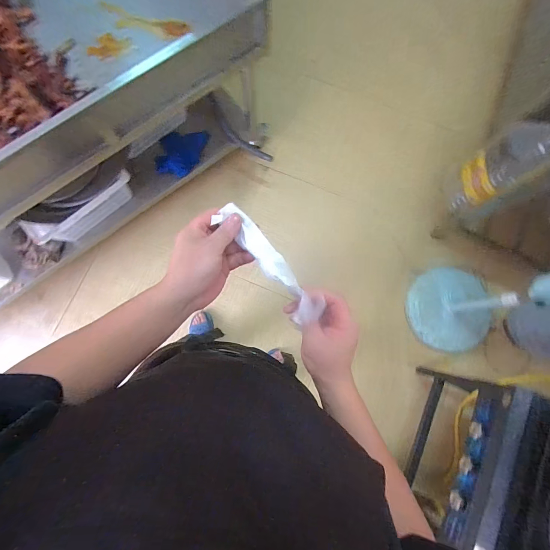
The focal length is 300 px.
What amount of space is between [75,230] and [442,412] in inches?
63.37

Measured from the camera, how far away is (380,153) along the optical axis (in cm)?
163.5

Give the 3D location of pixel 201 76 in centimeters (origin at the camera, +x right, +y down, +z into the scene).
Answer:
(-22.3, -60.0, 91.0)

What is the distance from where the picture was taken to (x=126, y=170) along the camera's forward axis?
1057mm

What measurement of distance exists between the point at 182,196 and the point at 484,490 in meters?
1.377

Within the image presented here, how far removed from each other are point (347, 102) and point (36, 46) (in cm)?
138.5

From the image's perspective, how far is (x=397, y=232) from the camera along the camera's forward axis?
1.451 m

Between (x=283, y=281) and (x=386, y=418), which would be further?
(x=386, y=418)

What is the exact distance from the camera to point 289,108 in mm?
1611

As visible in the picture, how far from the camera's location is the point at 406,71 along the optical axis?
1583 millimetres

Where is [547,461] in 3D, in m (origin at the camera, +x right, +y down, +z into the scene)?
(0.645, 0.441, 0.712)

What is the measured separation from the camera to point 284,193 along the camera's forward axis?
1.450m

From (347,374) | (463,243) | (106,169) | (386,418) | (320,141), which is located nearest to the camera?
(347,374)

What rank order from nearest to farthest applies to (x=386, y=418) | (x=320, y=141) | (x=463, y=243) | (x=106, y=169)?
(x=106, y=169)
(x=386, y=418)
(x=463, y=243)
(x=320, y=141)

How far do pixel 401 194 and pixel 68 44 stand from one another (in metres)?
1.347

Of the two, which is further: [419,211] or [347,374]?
[419,211]

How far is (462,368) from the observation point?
51.21 inches

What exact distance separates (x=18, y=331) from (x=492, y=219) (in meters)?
2.030

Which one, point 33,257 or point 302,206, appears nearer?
point 33,257

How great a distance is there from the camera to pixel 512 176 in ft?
3.296

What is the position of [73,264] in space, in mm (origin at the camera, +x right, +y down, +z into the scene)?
(-798, -41, 1191)

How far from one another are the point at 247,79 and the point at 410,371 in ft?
4.263

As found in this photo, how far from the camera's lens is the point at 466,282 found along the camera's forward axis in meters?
1.305
